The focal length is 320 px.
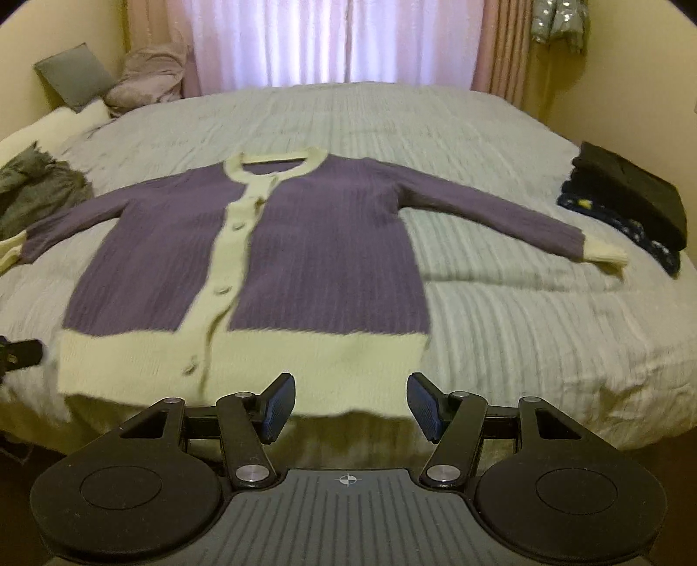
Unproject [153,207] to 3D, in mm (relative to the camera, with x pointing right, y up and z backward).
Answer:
(-323, 153, -447)

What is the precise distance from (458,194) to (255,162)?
15.86 inches

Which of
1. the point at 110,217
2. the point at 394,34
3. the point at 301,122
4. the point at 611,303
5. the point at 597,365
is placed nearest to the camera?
the point at 597,365

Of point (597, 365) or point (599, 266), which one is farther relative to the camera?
point (599, 266)

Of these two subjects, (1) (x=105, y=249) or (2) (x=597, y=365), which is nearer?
(2) (x=597, y=365)

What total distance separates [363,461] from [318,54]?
79.58 inches

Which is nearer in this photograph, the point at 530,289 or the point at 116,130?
the point at 530,289

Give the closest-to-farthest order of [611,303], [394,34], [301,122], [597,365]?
1. [597,365]
2. [611,303]
3. [301,122]
4. [394,34]

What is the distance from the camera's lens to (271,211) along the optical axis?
1.415 ft

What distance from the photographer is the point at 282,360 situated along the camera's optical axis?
266 mm

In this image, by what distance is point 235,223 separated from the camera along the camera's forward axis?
39.3cm

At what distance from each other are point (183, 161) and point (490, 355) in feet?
2.435

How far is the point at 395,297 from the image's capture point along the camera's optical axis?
1.034 feet

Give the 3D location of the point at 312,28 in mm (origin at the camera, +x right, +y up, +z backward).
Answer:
(-215, 1563, -1370)

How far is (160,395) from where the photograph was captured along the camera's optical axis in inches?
9.62

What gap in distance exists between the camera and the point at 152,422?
0.075m

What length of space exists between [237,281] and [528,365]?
31.0 cm

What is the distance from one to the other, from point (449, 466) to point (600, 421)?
36.9cm

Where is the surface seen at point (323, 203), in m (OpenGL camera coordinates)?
(-0.037, 0.136, -0.444)

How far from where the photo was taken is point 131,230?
397mm

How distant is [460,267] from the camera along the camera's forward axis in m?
0.366

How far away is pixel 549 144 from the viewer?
2.572 feet

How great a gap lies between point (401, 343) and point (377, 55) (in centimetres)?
193.8
